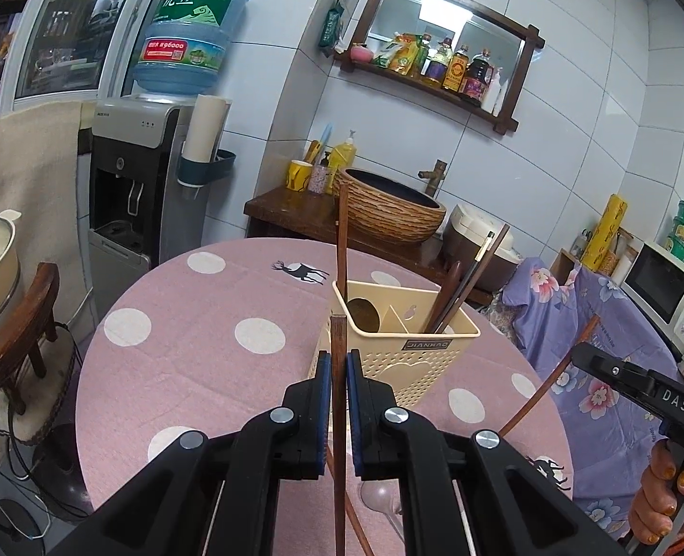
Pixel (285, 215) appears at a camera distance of 80.2 cm.
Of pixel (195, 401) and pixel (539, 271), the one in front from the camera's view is pixel (195, 401).
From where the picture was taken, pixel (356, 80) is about 98.9 cm away.
